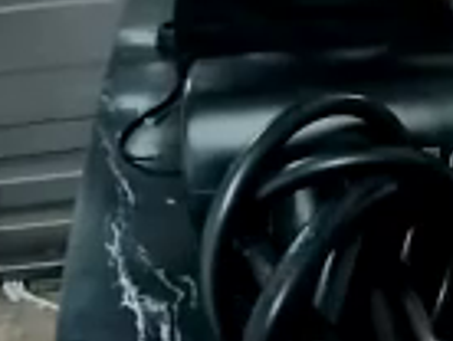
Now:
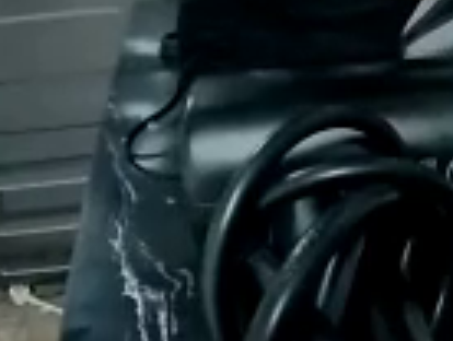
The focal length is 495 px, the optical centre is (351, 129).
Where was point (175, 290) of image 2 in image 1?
[178, 300]
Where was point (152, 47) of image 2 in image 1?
[148, 37]
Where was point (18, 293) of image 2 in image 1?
[12, 289]
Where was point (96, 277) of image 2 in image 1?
[93, 285]
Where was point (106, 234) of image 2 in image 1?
[102, 237]
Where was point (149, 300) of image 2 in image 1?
[149, 311]
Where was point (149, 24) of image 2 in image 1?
[144, 13]
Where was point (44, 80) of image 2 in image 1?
[36, 71]
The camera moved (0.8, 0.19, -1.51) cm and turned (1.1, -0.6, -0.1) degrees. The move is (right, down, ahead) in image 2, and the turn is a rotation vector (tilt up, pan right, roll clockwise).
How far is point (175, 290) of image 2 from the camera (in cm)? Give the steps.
Match in image 1: (178, 300)
Lens distortion: too large to triangulate
Depth ≈ 17.9 cm
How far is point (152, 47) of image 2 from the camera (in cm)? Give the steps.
Match in image 1: (148, 37)
Lens distortion: too large to triangulate
Depth ≈ 37.9 cm
